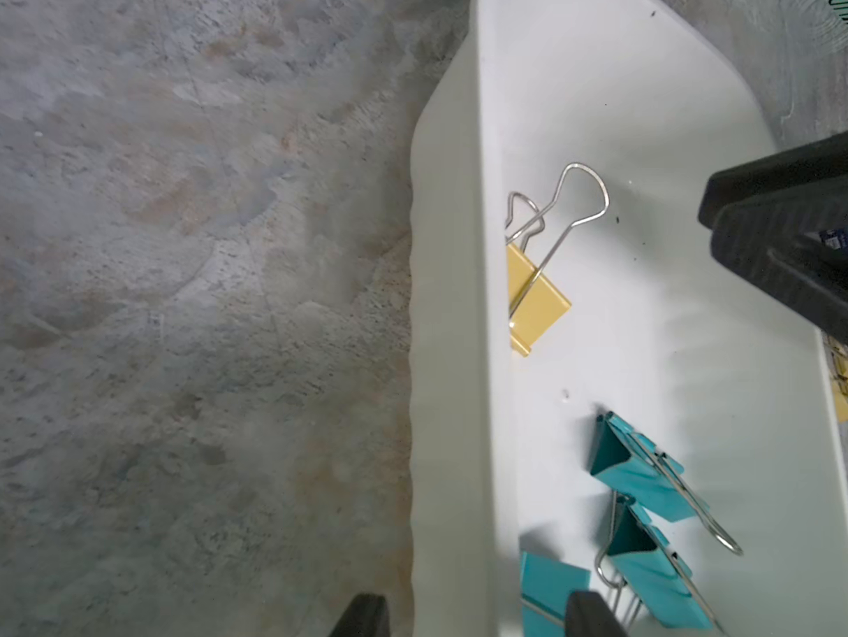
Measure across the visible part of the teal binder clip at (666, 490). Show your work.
True size ~ 7.2 cm
Edges: (595, 438), (738, 543)
Size in the image = sqrt((738 - 595)**2 + (543 - 438)**2) = 177 px
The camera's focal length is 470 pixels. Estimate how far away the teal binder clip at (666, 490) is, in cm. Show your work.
Depth = focal length * true size / size in the image = 470 * 7.2 / 177 = 19.1 cm
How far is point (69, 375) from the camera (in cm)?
10.7
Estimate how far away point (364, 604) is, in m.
0.091
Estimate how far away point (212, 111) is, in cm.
13.5
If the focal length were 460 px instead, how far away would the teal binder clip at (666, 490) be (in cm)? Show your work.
Depth = focal length * true size / size in the image = 460 * 7.2 / 177 = 18.7 cm
